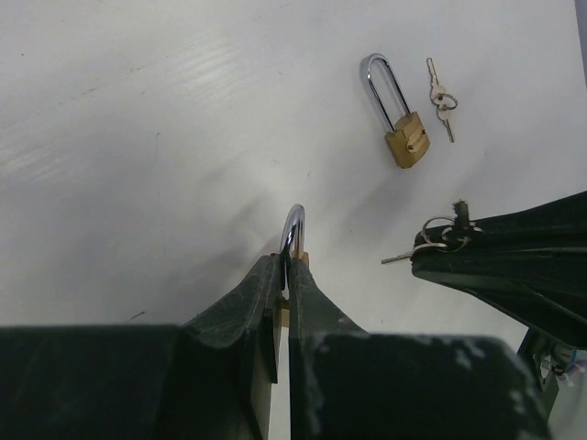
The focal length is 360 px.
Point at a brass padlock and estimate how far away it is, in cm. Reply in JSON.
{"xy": [406, 137], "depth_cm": 23.2}
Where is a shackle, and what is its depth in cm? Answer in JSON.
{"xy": [376, 57], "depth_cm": 22.1}
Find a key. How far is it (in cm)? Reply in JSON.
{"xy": [383, 261], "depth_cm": 23.7}
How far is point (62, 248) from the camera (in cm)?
13.0
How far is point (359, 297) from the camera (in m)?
0.227
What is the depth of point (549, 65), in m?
0.403
